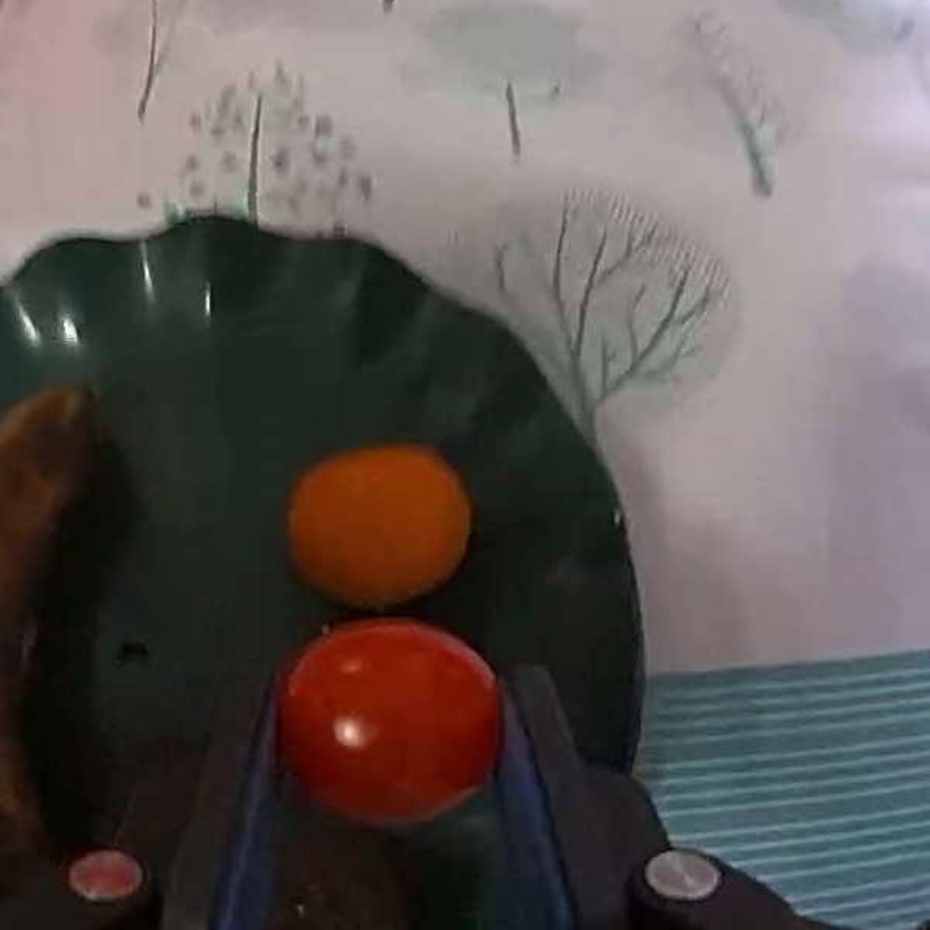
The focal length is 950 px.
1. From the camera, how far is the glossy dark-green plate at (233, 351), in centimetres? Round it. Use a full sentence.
Along the camera's viewing axis, the glossy dark-green plate at (233, 351) is 25 centimetres out.
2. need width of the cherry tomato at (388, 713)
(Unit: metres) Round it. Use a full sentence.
The physical width of the cherry tomato at (388, 713) comes out to 0.03 metres.
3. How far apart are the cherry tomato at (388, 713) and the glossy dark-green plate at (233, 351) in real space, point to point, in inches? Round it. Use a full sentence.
The distance separating the cherry tomato at (388, 713) and the glossy dark-green plate at (233, 351) is roughly 6 inches.
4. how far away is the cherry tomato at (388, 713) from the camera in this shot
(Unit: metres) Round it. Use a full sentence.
The cherry tomato at (388, 713) has a depth from the camera of 0.10 metres.
